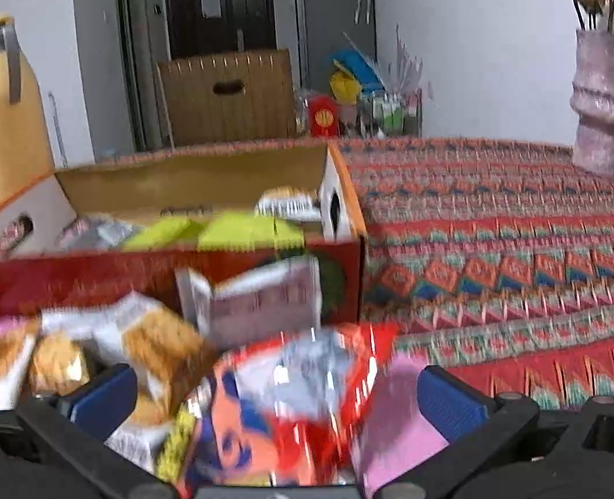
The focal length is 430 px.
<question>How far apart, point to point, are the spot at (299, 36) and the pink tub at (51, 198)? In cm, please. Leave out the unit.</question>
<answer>No pink tub in view</answer>
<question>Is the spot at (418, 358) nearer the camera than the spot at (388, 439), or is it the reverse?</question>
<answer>spot at (388, 439)</answer>
